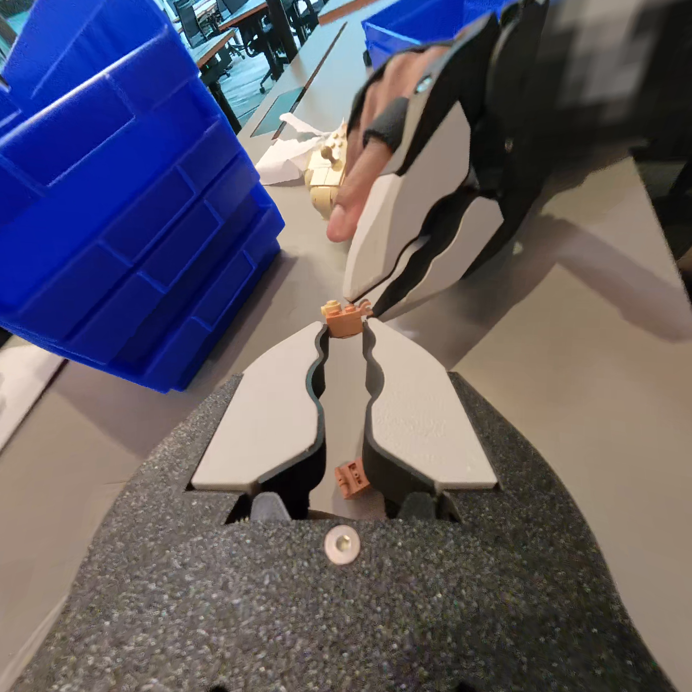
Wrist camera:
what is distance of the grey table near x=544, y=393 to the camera Roughly 171 millimeters
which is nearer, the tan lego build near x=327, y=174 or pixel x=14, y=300 Pixel x=14, y=300
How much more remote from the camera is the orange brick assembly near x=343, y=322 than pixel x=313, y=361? Roughly 33 millimeters
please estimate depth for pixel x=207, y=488 Roughly 63 millimeters
